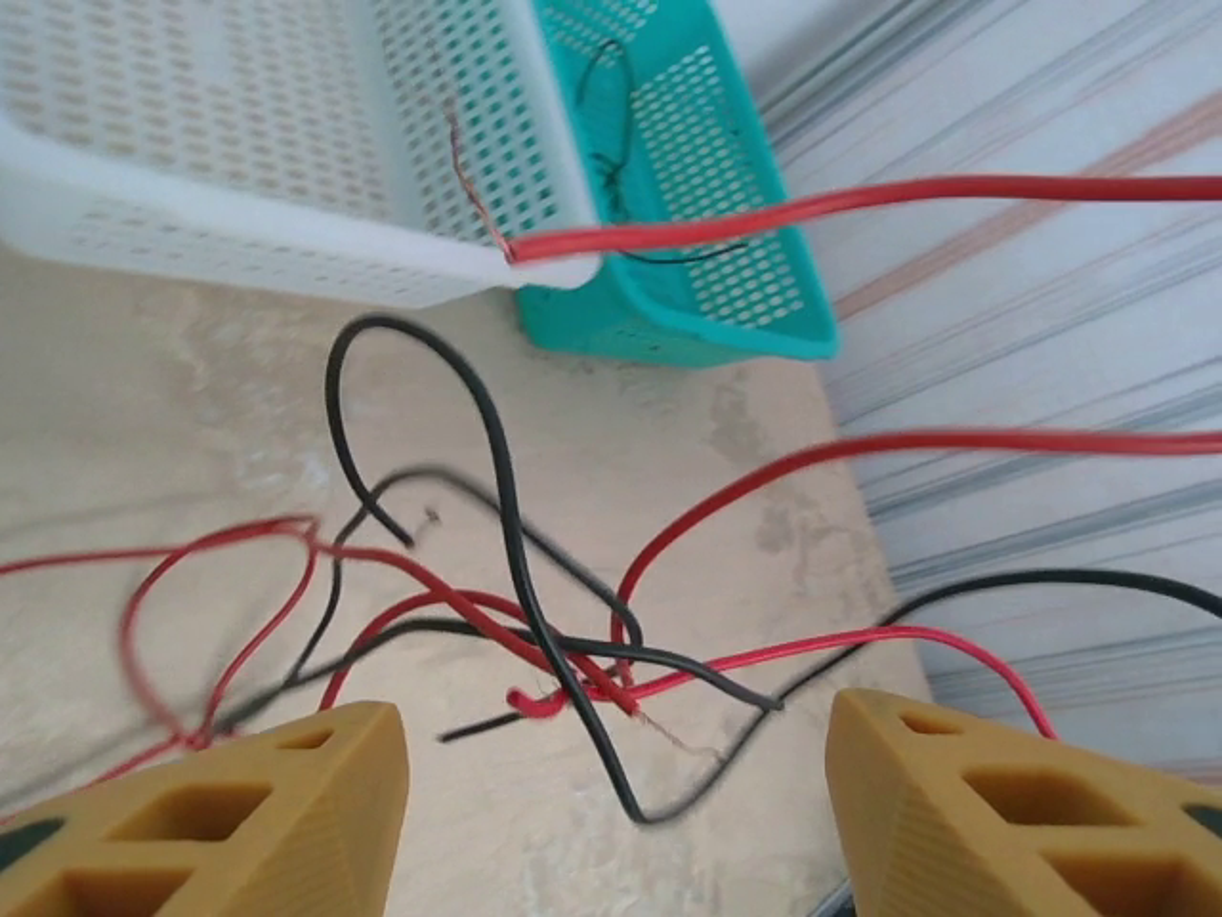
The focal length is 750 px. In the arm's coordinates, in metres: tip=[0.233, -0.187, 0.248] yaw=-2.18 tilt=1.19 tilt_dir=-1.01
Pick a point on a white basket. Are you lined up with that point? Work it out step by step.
White basket: at (222, 142)
Spot straight below the gripper: (88, 839)
Gap right in the image ≈ -0.049 m (measured in the arm's xy plane; from this camera angle, the point appears right of the landing spot)
Gap up in the image ≈ 0.292 m
Image right, in the arm's axes = (cos(yaw), sin(yaw)) = (cos(-2.18), sin(-2.18)) = (-0.572, -0.820)
Image up, in the arm's axes = (-sin(yaw), cos(yaw)) = (0.820, -0.572)
Move = gap right · image right + gap up · image up = -0.049 · (-0.572, -0.820) + 0.292 · (0.820, -0.572) = (0.267, -0.127) m
New position = tip + move = (0.233, -0.187) + (0.267, -0.127) = (0.500, -0.314) m
Length of the move = √(0.267² + (-0.127)²) = 0.296 m
Lined up (within 0.02 m)? 0.296 ≥ 0.02, so no
